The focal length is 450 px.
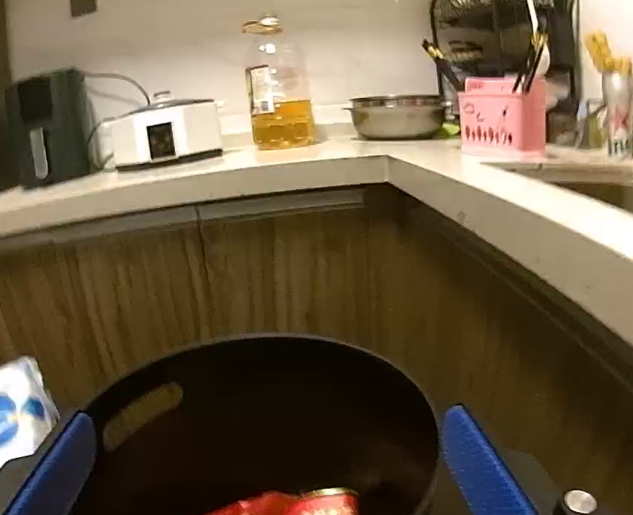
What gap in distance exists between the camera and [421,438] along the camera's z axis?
0.823 feet

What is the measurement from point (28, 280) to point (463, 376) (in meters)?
0.787

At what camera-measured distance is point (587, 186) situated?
633 millimetres

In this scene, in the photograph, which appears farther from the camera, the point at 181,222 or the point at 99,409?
the point at 181,222

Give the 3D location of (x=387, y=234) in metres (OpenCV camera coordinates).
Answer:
(0.127, -0.041, 0.794)

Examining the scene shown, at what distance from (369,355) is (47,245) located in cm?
69.3

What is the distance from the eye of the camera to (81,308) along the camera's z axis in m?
0.771

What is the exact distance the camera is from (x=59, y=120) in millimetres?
951

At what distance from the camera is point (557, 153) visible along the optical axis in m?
0.752

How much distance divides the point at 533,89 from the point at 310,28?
76.3 cm

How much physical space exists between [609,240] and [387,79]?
1126mm

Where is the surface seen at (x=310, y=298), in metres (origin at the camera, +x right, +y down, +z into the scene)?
(-0.011, 0.075, 0.822)

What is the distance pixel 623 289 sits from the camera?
21.4 cm

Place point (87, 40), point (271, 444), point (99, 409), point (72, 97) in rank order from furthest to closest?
1. point (87, 40)
2. point (72, 97)
3. point (271, 444)
4. point (99, 409)

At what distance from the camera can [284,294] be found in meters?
0.812

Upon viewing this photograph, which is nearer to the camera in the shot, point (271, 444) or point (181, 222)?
point (271, 444)

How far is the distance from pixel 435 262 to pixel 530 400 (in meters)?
0.289

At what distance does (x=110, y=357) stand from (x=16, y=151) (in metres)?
0.599

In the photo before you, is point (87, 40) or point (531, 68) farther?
point (87, 40)

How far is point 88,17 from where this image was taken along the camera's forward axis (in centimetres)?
106.6

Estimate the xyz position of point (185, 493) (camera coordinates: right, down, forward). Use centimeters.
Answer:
(-10.5, 19.5, 32.1)

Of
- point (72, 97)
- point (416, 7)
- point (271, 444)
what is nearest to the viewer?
point (271, 444)

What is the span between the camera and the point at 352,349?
0.308 m
